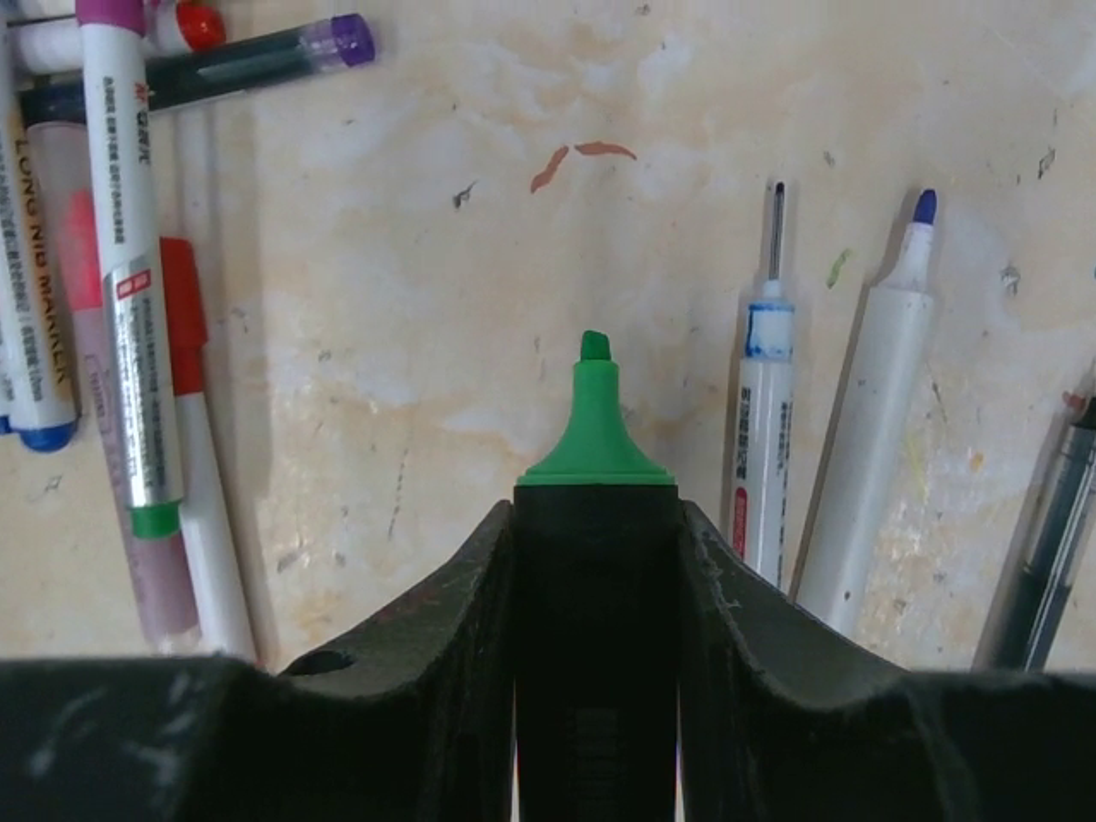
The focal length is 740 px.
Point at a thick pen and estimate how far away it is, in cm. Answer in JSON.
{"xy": [117, 60], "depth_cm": 13.9}
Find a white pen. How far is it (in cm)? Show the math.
Position in the image: (838, 547)
Edge pixels: (843, 401), (904, 417)
Size in the image = √((904 − 843)² + (417 − 401)²) = 63 px
Actual size ≈ 1.2 cm
Distance from the camera = focal length × actual size / size in the image = 740 × 1.2 / 63 = 14.1 cm
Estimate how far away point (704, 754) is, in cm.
8.0
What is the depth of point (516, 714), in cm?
9.9
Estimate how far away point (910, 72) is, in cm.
14.6
